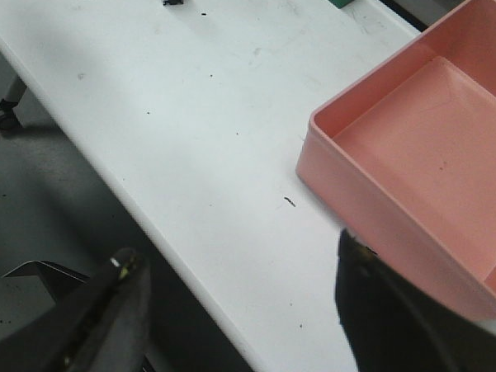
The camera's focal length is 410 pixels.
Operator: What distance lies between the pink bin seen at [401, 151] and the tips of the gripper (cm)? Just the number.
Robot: 41.8
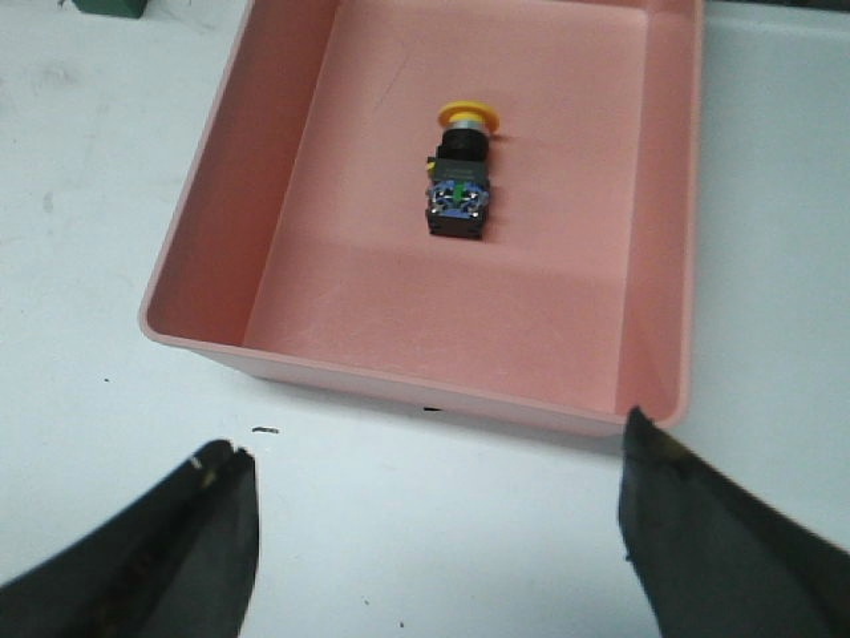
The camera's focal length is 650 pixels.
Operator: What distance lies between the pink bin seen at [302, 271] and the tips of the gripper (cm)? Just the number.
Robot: 29.6
